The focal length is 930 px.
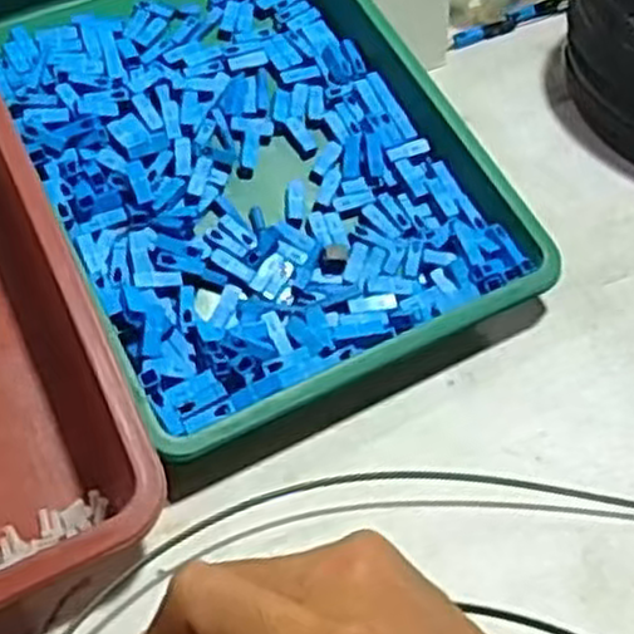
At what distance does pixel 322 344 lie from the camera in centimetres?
46.6

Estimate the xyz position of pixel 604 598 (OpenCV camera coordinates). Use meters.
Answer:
(0.114, 0.111, 0.397)

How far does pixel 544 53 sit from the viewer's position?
70.3cm

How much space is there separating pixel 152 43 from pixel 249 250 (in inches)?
5.92

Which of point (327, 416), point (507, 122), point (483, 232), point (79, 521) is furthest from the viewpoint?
point (507, 122)

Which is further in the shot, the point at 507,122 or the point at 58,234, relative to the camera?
the point at 507,122

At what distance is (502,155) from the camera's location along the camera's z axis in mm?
620

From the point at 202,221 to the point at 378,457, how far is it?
0.155 meters

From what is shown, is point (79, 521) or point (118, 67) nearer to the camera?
point (79, 521)

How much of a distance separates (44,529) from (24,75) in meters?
0.257

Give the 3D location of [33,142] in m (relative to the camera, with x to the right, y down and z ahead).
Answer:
(-0.151, -0.093, 0.480)

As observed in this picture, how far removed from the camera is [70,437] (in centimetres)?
43.6

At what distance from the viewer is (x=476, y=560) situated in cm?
41.2

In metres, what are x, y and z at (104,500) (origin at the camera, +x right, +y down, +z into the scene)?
(-0.097, 0.083, 0.426)

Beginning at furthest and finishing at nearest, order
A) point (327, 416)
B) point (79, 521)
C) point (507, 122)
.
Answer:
point (507, 122)
point (327, 416)
point (79, 521)

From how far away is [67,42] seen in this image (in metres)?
0.533

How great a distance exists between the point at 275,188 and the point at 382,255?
0.230 ft

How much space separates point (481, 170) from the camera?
1.689 feet

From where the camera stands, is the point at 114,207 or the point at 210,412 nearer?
the point at 210,412

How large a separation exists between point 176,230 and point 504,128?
0.267 meters

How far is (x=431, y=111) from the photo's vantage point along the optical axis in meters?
0.530

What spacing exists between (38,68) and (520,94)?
342mm

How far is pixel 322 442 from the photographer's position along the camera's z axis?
0.455 metres
